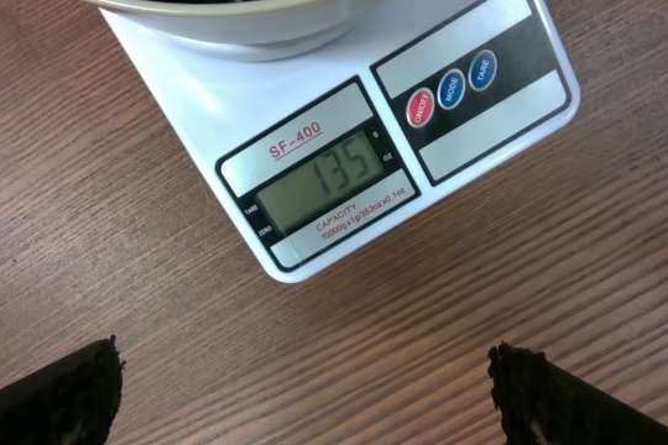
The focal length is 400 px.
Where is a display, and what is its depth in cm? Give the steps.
Pixel: (344, 168)
Opposite edges: (269, 215), (373, 151)
Size in pixels = √((373 − 269)² + (215 − 151)²) = 122 px
Actual size ≈ 5.0 cm
Distance from the camera = focal length × actual size / size in pixels = 400 × 5.0 / 122 = 16.4 cm
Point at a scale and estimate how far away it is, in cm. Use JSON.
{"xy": [335, 135], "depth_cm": 16.1}
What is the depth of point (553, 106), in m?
0.164
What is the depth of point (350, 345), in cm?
19.1
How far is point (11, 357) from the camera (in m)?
0.191
